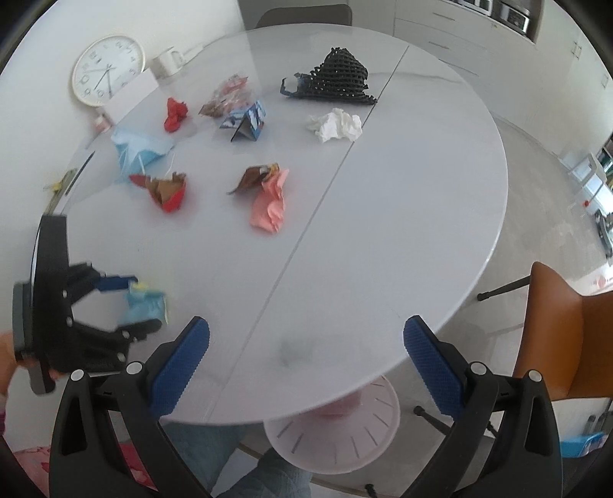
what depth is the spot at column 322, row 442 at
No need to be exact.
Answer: 414 mm.
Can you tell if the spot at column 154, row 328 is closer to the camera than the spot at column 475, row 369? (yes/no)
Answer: No.
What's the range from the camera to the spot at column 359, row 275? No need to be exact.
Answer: 219 mm.
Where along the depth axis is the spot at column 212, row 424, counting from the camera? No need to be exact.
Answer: 174 mm.
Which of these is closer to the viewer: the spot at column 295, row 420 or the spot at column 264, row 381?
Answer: The spot at column 264, row 381.
